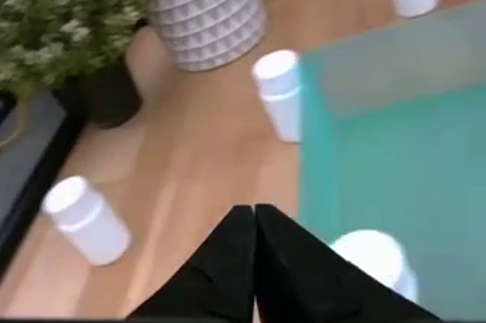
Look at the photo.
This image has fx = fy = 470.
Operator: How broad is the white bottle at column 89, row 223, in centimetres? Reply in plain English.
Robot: The span of the white bottle at column 89, row 223 from edge to edge is 4.2 centimetres.
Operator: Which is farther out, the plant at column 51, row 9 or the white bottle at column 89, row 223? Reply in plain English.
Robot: Between the white bottle at column 89, row 223 and the plant at column 51, row 9, the one that lies farther from the camera is the plant.
